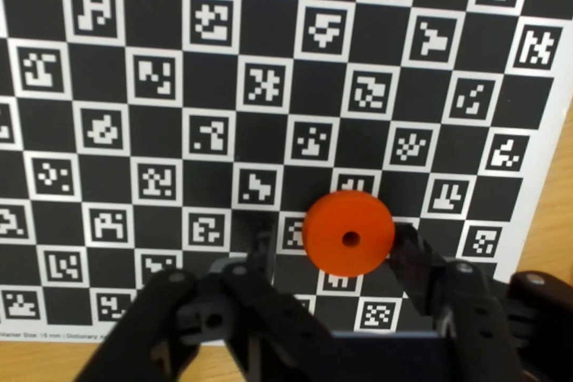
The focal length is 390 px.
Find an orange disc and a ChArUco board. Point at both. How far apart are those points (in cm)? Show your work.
Orange disc: pixel (346, 226), depth: about 15.4 cm
ChArUco board: pixel (49, 175), depth: about 15.2 cm
Gap across the image: about 11.8 cm
Depth gap = 15.4 - 15.2 = 0.2 cm
Straight-line distance = sqrt(gap across the image^2 + depth gap^2) = sqrt(11.8^2 + 0.2^2) = 11.8 cm
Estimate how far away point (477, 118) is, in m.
0.152
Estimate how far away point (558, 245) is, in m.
0.185
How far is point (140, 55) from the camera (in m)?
0.139
